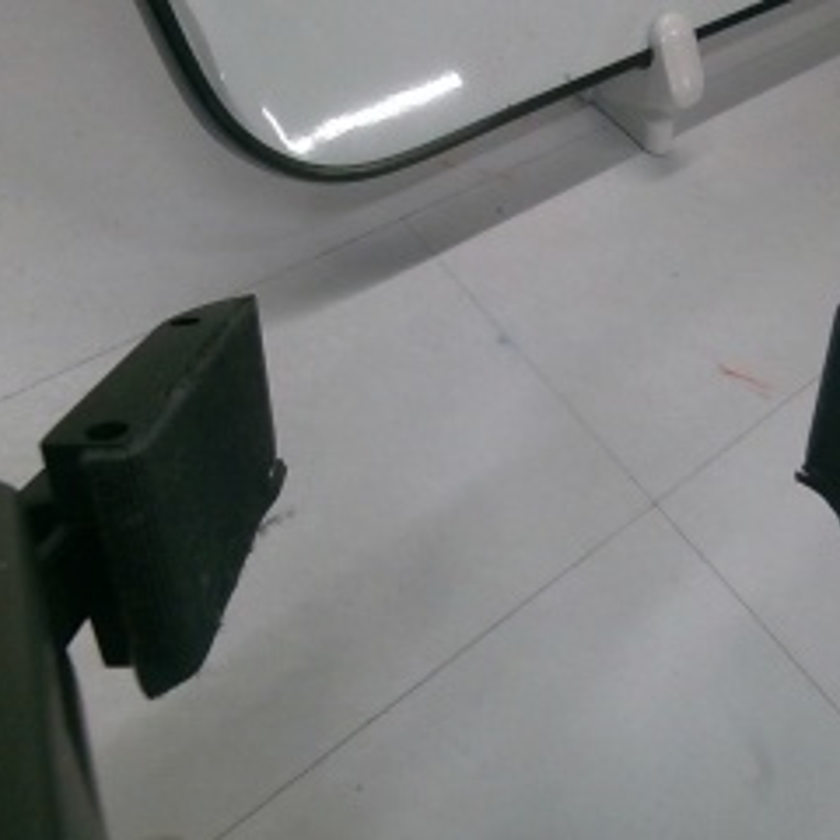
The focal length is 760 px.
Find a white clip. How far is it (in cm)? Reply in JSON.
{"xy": [642, 96], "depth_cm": 20.0}
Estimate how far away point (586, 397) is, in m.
0.17
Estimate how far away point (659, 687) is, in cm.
14.1
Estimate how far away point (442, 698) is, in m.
0.13
